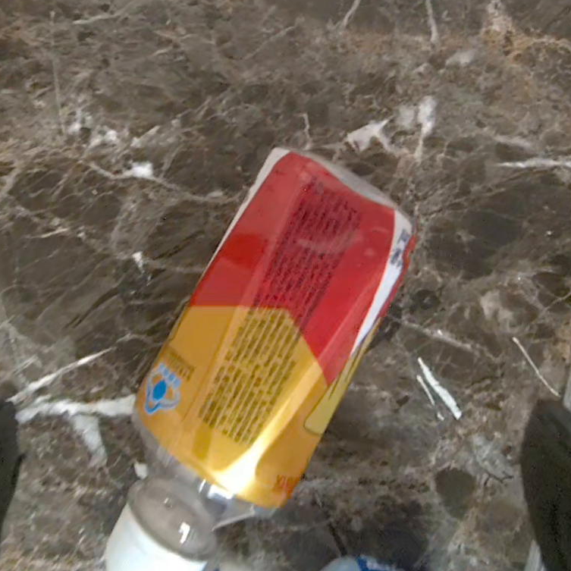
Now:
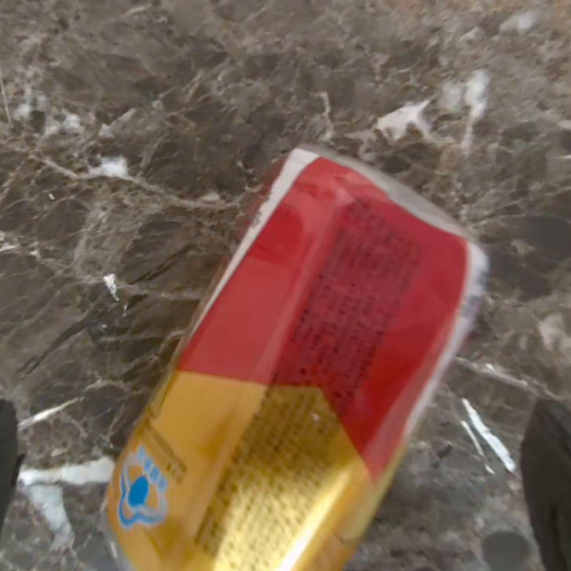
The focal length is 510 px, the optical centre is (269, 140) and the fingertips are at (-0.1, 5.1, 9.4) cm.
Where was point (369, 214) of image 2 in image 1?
[323, 190]
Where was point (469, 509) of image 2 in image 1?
[423, 449]
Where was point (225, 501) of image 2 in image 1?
[220, 388]
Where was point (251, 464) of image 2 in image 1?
[238, 362]
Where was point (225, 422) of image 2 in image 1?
[221, 335]
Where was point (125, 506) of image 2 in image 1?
[150, 401]
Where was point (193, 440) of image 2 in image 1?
[198, 349]
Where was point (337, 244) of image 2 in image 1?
[300, 211]
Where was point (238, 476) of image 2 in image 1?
[229, 370]
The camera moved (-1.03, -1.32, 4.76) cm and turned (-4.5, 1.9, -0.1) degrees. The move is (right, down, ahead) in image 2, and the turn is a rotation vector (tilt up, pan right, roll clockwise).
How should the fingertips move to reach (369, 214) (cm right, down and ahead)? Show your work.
In image 1: (323, 190)
Lens distortion: small
Without the rotation = (323, 190) rotated by (4.5, -1.9, 0.1) degrees = (306, 150)
Shift in y = 150 − 214 = -64 px
Pixels from centre = 150 − 140 = 10 px
Depth = (focal length × move down − pixels from centre × move ahead) ÷ shift = (510 × (-1.32) − 10 × 4.76) ÷ (-64) = (-673.2 − 47.6) ÷ (-64) = -720.8 ÷ (-64) = 11.3 cm
Right of the camera = (x − centre x) × depth ÷ focal length = (369 − 269) × 11.3 ÷ 510 = 2.2 cm
Down from the camera = (y − centre y) × depth ÷ focal length = (214 − 140) × 11.3 ÷ 510 = 1.6 cm
From the fingertips = (right, down, depth) − fingertips = (2.2, 1.6, 11.3) − (-0.1, 5.1, 9.4) = (2.3, -3.5, 1.9) cm
Would closing now pinch that exact spot? no
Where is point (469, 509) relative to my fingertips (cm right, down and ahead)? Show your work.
In image 1: (423, 449)
Lens distortion: small
Without the rotation = (423, 449) rotated by (4.5, -1.9, 0.1) degrees = (398, 394)
Shift in y = 394 − 509 = -115 px
Pixels from centre = 394 − 140 = 254 px
Depth = (focal length × move down − pixels from centre × move ahead) ÷ shift = (510 × (-1.32) − 254 × 4.76) ÷ (-115) = (-673.2 − 1209.04) ÷ (-115) = -1882.24 ÷ (-115) = 16.4 cm
Right of the camera ≈ 6.4 cm
Down from the camera ≈ 11.2 cm
From the fingertips = (right, down, depth) − fingertips = (6.4, 11.2, 16.4) − (-0.1, 5.1, 9.4) = (6.5, 6.1, 7.0) cm
Would closing now pinch that exact spot? no
